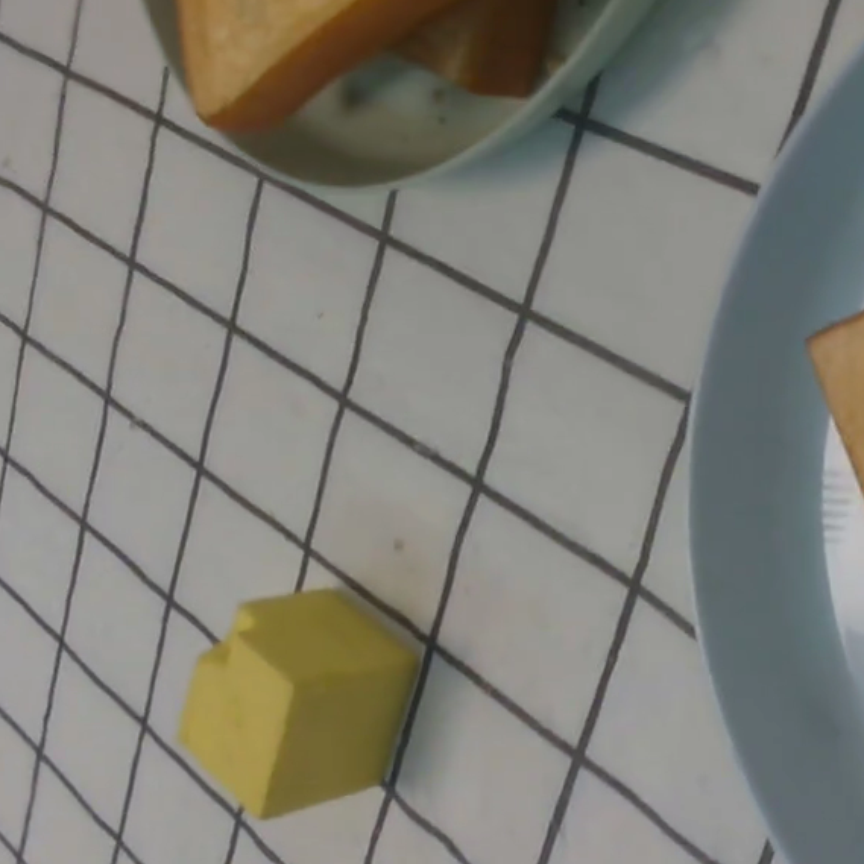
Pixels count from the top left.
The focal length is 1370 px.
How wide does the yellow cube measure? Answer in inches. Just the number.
2.0
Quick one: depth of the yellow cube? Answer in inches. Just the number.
11.8
